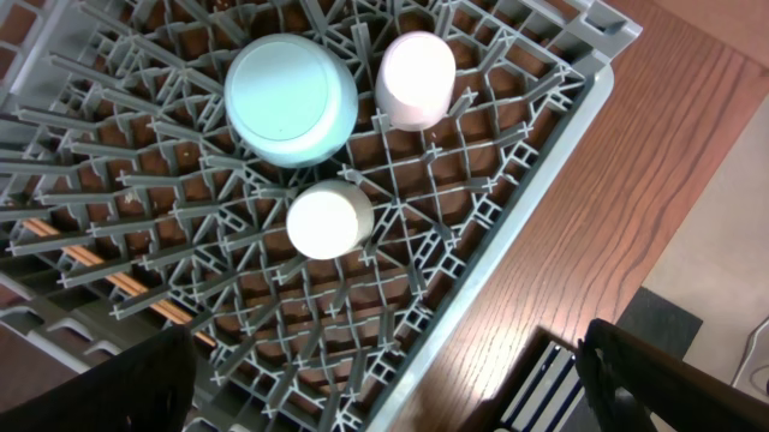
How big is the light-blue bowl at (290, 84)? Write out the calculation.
Actual size ~ 11.2 cm
Edges: (242, 50), (339, 147)
Size in pixels = sqrt((339 - 242)**2 + (147 - 50)**2) = 137 px
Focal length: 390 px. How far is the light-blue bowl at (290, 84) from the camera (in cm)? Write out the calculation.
Distance from the camera = focal length * actual size / size in pixels = 390 * 11.2 / 137 = 31.9 cm
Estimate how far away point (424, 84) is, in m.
0.307
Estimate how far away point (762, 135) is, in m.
1.136
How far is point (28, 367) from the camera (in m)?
0.440
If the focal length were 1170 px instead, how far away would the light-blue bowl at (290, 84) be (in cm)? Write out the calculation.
Distance from the camera = focal length * actual size / size in pixels = 1170 * 11.2 / 137 = 95.6 cm
